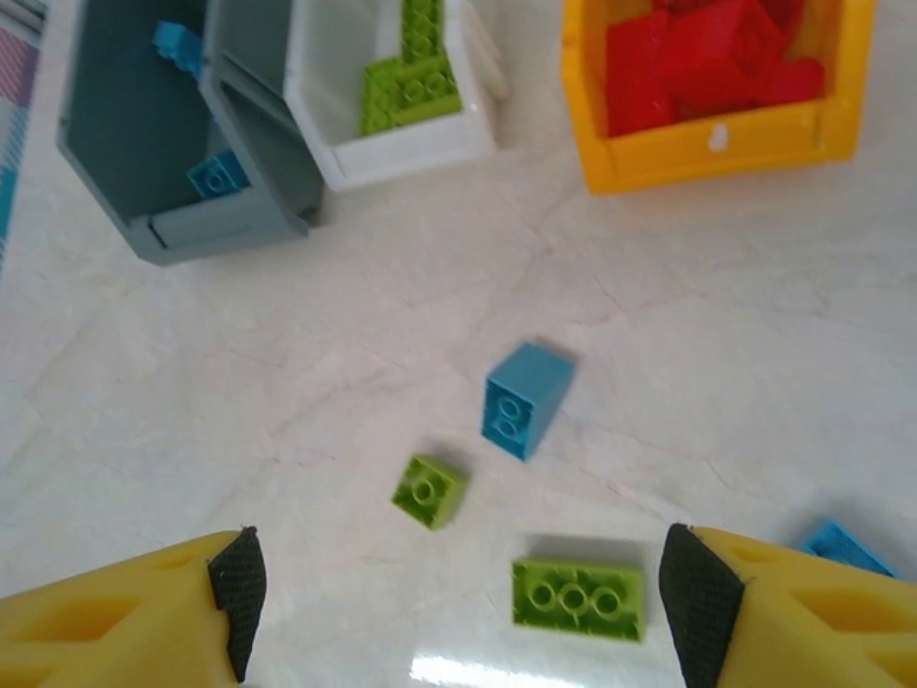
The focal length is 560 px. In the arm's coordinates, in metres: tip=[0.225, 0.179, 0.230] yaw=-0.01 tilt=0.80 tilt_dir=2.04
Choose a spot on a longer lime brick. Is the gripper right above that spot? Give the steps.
Longer lime brick: at (576, 596)
Where the gripper would land: (642, 502)
Error right in the picture ≈ -0.033 m
Error up in the picture ≈ -0.045 m
Picture right, in the arm's axes = (cos(yaw), sin(yaw)) = (cos(-0.01), sin(-0.01)) = (1.000, -0.010)
Picture up, in the arm's axes = (-sin(yaw), cos(yaw)) = (0.010, 1.000)
Move = error right × picture right + error up × picture up = -0.033 × (1.000, -0.010) + (-0.045) × (0.010, 1.000) = (-0.033, -0.045) m
Goal = tip + move = (0.225, 0.179) + (-0.033, -0.045) = (0.192, 0.134) m
Distance to move = √((-0.033)² + (-0.045)²) = 0.056 m
Lined up (within 0.02 m)? 0.056 ≥ 0.02, so no
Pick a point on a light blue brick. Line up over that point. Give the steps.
Light blue brick: at (526, 400)
Where the gripper would land: (642, 502)
Error right in the picture ≈ -0.047 m
Error up in the picture ≈ 0.051 m
Picture right, in the arm's axes = (cos(yaw), sin(yaw)) = (cos(-0.01), sin(-0.01)) = (1.000, -0.010)
Picture up, in the arm's axes = (-sin(yaw), cos(yaw)) = (0.010, 1.000)
Move = error right × picture right + error up × picture up = -0.047 × (1.000, -0.010) + 0.051 × (0.010, 1.000) = (-0.046, 0.051) m
Goal = tip + move = (0.225, 0.179) + (-0.046, 0.051) = (0.179, 0.230) m
Distance to move = √((-0.046)² + 0.051²) = 0.069 m
Lined up already (within 0.02 m)? 0.069 ≥ 0.02, so no
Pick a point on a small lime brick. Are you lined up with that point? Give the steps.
Small lime brick: at (427, 492)
Where the gripper would land: (642, 502)
Error right in the picture ≈ -0.116 m
Error up in the picture ≈ 0.005 m
Picture right, in the arm's axes = (cos(yaw), sin(yaw)) = (cos(-0.01), sin(-0.01)) = (1.000, -0.010)
Picture up, in the arm's axes = (-sin(yaw), cos(yaw)) = (0.010, 1.000)
Move = error right × picture right + error up × picture up = -0.116 × (1.000, -0.010) + 0.005 × (0.010, 1.000) = (-0.116, 0.006) m
Goal = tip + move = (0.225, 0.179) + (-0.116, 0.006) = (0.109, 0.185) m
Distance to move = √((-0.116)² + 0.006²) = 0.116 m
Lined up (within 0.02 m)? 0.116 ≥ 0.02, so no
